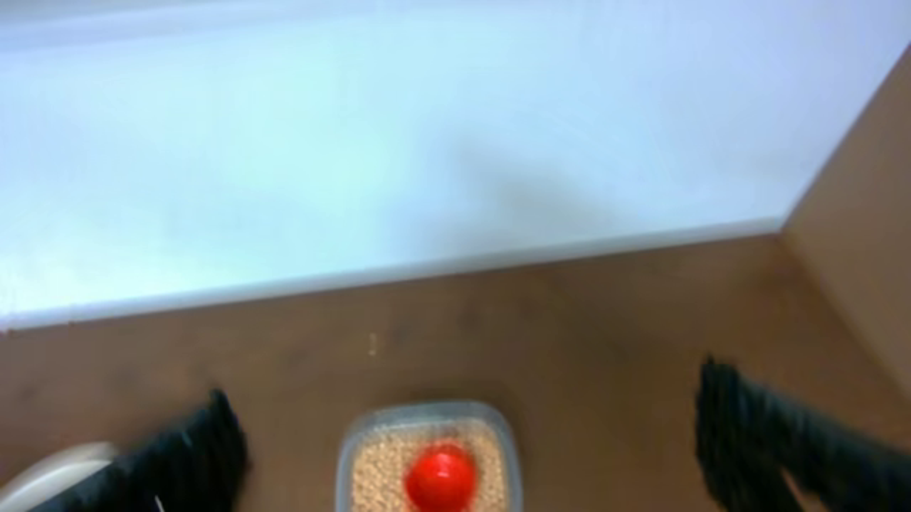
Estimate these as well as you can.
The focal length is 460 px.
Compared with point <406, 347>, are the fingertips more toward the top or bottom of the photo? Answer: The fingertips are closer to the bottom edge than point <406, 347>.
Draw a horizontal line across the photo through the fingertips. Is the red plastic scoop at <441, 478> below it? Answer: Yes.
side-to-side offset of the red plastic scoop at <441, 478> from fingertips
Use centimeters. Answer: Roughly 1 cm to the left for the red plastic scoop at <441, 478>.
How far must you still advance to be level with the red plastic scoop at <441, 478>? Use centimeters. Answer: Something like 22 cm.
